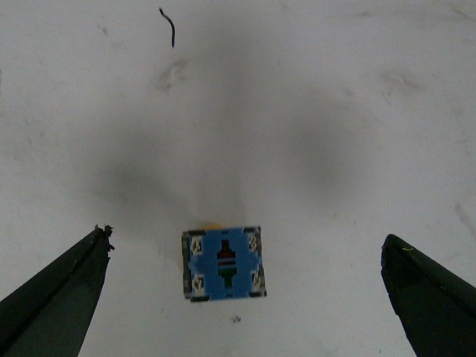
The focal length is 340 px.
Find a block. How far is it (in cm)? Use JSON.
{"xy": [223, 266], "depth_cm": 13.9}
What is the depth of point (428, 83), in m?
0.259
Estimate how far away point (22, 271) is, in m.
0.203
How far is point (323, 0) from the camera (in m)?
0.271
